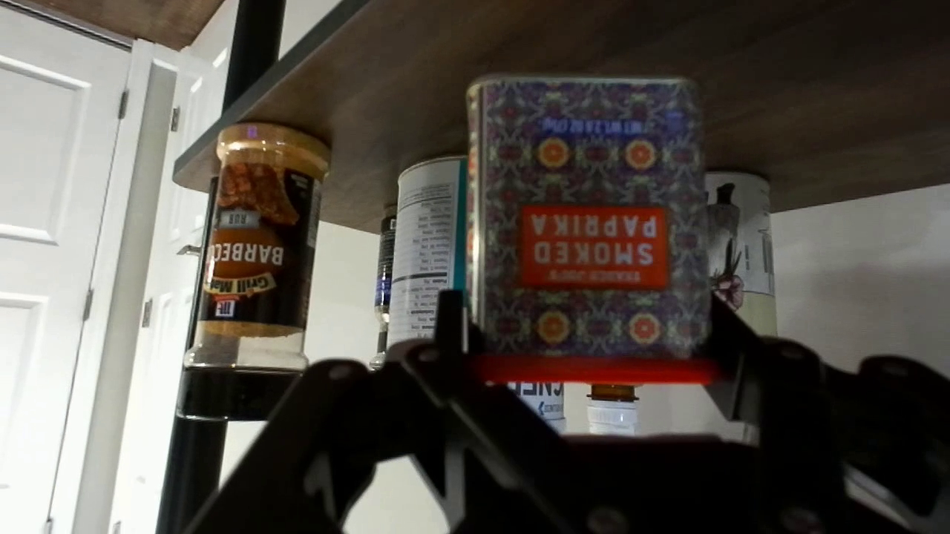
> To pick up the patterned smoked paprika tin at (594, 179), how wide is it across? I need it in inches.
Best guess: 2.4 inches.
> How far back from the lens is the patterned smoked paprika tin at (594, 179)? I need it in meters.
That's 0.138 meters.
